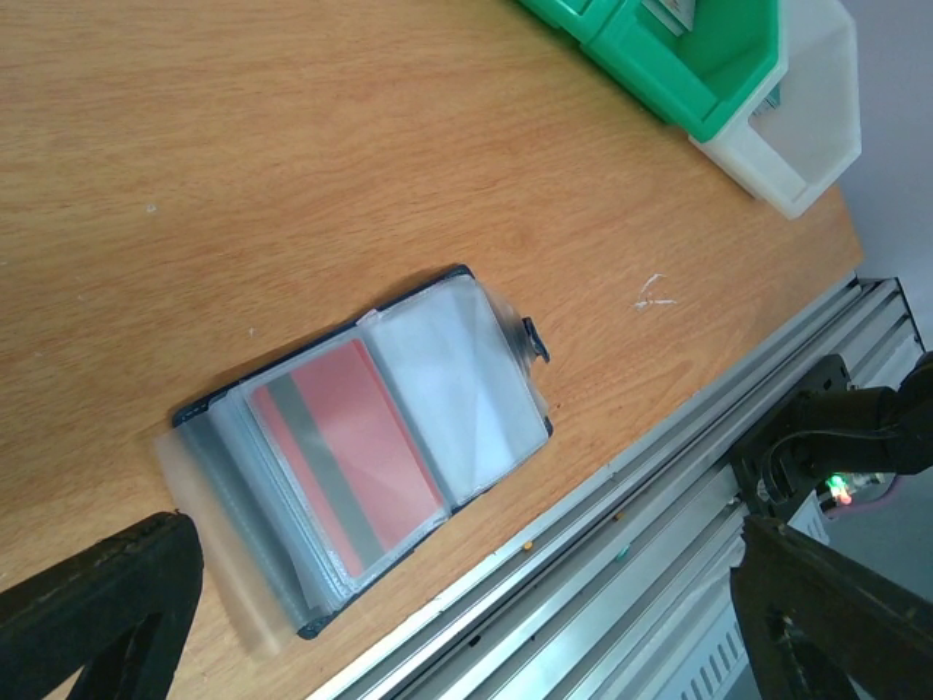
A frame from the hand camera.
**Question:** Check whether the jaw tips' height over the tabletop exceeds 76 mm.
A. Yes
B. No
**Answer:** A

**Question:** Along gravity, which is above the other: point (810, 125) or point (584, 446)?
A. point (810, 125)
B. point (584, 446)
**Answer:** A

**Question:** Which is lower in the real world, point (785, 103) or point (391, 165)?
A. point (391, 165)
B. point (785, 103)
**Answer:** A

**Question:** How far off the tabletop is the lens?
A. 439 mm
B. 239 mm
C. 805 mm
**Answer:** B

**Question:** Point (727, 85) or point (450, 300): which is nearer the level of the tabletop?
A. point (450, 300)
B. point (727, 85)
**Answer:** A

